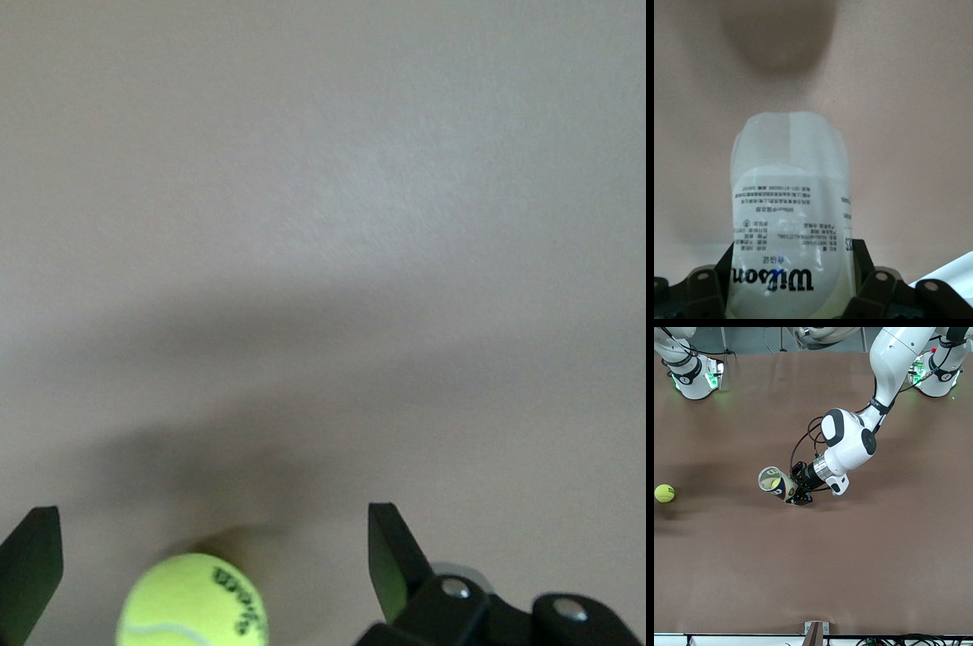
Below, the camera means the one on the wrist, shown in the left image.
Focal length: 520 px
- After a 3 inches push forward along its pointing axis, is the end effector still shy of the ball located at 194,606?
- Nope.
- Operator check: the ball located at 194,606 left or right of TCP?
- Left.
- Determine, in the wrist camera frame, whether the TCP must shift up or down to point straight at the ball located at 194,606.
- Down.
